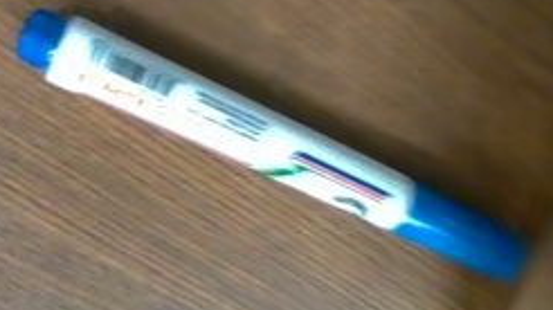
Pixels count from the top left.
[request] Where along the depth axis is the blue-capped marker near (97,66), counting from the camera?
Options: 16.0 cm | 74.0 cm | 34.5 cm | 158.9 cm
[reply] 16.0 cm
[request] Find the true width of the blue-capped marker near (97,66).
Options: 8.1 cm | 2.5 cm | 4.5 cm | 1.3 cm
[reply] 1.3 cm
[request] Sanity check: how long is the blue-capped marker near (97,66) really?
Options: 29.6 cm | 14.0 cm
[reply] 14.0 cm
